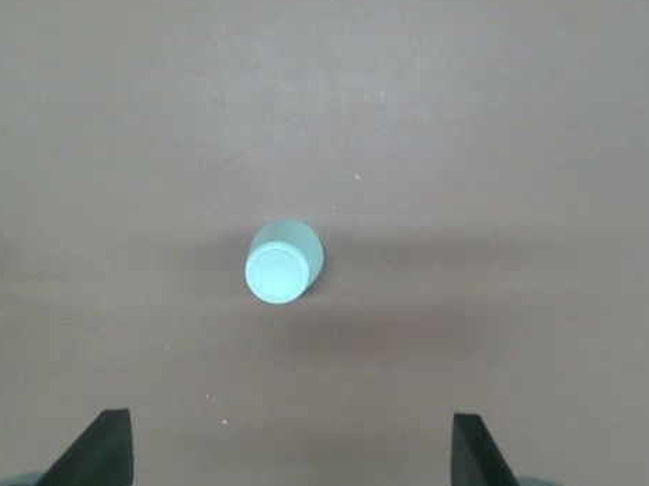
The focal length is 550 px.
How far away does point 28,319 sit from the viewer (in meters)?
0.582

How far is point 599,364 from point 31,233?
60.8 cm

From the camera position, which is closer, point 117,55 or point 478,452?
point 478,452

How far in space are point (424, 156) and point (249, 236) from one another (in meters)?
0.195

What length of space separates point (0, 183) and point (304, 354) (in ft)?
1.179

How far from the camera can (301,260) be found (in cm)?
47.5

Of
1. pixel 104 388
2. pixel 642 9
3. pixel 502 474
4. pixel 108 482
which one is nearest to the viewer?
pixel 502 474

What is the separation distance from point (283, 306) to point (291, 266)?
10.6 centimetres

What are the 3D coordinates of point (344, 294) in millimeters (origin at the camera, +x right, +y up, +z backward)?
(21, -53, -564)

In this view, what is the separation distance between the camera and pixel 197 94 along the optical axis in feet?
1.754

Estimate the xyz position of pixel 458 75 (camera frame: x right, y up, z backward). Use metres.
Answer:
(0.130, 0.163, -0.522)

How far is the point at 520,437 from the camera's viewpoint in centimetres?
58.5

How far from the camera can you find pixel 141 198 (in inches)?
21.85

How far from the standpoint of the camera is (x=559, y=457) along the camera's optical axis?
1.926ft

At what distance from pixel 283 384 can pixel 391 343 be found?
0.123 metres

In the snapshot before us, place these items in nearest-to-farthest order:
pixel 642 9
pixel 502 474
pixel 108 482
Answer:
pixel 502 474
pixel 108 482
pixel 642 9

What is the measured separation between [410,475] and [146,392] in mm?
300

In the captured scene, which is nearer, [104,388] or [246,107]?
[246,107]

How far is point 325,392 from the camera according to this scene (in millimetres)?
583

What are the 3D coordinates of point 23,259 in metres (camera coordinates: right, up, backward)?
(-0.315, -0.017, -0.571)

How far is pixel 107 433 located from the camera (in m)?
0.137

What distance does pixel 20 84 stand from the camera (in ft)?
1.771

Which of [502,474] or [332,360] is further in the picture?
[332,360]
